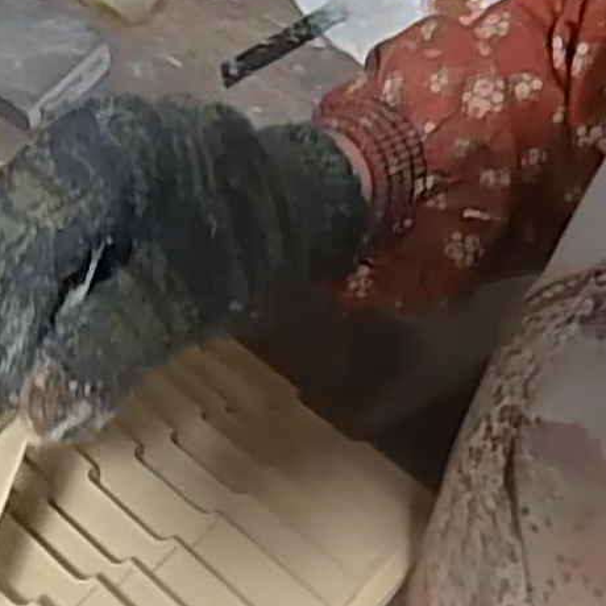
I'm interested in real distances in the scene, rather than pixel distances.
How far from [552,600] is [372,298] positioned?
131mm

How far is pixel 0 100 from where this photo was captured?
507 millimetres

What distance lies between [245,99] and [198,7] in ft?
0.27

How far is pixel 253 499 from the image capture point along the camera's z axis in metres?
0.34

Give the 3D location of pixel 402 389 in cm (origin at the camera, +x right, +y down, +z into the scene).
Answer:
(4.8, 4.2, 45.4)

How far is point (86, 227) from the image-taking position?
0.731 ft

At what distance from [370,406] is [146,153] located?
0.812ft

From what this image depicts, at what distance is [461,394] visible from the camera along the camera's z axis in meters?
0.45

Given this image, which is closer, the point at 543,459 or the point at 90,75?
the point at 543,459

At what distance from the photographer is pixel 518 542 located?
0.840ft

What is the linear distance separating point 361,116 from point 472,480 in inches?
4.74

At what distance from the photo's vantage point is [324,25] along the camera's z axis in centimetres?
57.6

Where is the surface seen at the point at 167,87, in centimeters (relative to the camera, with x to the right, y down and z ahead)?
(-8.0, -12.6, 54.8)

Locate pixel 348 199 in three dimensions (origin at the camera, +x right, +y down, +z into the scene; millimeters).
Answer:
(13, -30, 275)

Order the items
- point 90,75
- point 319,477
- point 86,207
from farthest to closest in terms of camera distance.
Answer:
1. point 90,75
2. point 319,477
3. point 86,207

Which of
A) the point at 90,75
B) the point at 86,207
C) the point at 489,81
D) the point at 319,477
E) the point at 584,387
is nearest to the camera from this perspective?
the point at 86,207

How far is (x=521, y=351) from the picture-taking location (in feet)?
0.89

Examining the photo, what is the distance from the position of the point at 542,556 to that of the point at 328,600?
0.299 feet

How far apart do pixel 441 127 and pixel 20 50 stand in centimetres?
30.3

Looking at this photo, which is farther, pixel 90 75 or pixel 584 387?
pixel 90 75

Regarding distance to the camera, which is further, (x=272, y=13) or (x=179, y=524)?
(x=272, y=13)

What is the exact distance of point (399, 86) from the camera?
311 mm

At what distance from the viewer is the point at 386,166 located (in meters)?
0.30
